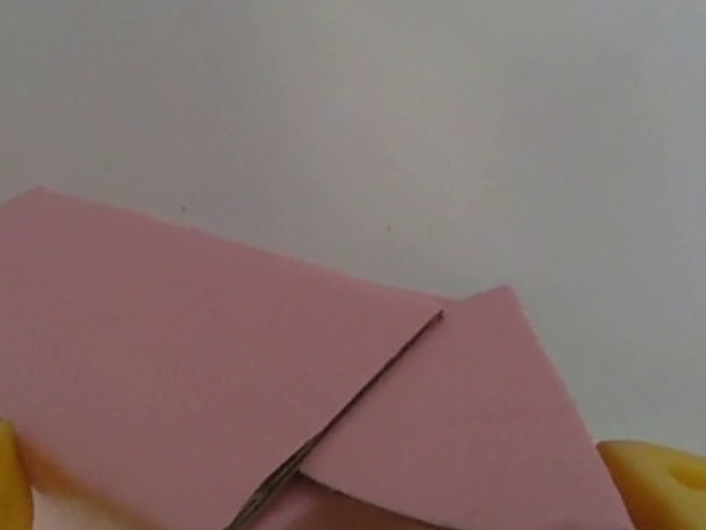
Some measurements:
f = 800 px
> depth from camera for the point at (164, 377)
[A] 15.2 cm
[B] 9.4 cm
B
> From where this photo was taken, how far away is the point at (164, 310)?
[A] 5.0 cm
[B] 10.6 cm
B
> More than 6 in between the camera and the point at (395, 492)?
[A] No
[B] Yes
A
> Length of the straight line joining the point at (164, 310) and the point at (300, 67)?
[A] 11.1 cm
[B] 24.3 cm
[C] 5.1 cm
A
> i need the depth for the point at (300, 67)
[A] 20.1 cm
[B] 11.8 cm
A
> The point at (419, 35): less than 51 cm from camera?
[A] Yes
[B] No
A
